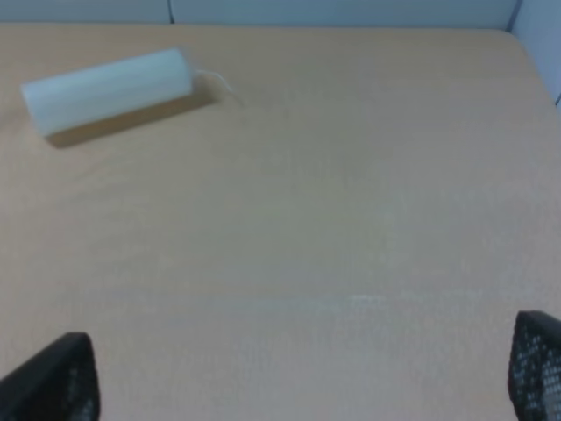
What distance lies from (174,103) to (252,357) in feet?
0.939

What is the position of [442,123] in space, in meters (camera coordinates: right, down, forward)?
(0.162, -0.090, 0.546)

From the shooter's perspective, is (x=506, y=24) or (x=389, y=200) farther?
(x=506, y=24)

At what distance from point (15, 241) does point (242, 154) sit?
20.3cm

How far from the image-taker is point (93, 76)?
0.477 metres

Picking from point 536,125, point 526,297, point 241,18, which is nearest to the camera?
point 526,297

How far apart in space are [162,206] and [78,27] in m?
0.296

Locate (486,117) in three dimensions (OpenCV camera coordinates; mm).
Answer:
(210, -97, 556)

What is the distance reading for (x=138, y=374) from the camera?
35.7 centimetres

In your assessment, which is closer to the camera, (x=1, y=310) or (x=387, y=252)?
(x=1, y=310)

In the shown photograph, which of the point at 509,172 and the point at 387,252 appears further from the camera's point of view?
the point at 509,172

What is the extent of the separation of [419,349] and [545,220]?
0.182 meters

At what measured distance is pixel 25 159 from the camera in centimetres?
47.8

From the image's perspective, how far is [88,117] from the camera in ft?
1.584

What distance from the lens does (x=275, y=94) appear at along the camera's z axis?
56.2 centimetres

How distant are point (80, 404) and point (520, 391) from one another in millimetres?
86

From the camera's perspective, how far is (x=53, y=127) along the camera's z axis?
0.474 metres

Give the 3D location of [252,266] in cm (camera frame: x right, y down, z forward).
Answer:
(-2.4, 4.3, 41.9)

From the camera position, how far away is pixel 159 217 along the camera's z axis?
1.462ft

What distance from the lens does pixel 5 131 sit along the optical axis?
49.9 cm

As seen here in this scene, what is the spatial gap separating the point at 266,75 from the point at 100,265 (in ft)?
0.925

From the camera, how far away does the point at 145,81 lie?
490mm

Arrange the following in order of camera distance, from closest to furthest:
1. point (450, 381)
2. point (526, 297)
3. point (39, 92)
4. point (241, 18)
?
point (450, 381), point (526, 297), point (39, 92), point (241, 18)
